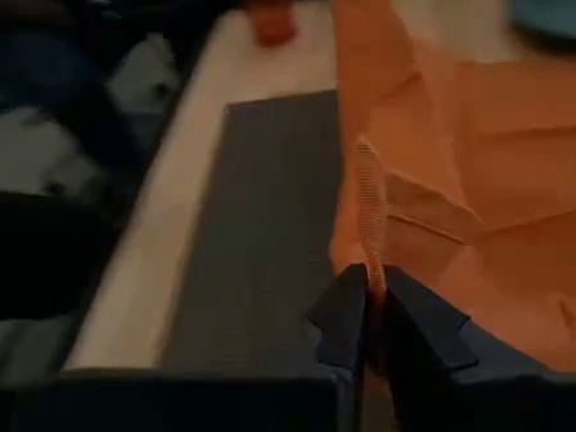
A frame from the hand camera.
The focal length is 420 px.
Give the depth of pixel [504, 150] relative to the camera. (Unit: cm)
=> ~37.8 centimetres.
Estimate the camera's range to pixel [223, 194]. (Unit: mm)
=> ~477 millimetres.
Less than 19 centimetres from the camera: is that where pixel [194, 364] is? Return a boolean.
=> False
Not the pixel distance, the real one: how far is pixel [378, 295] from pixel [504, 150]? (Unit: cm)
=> ~35.1 centimetres.
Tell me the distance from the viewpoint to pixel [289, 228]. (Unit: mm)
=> ~419 millimetres.
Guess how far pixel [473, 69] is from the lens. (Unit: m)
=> ~0.470 metres.
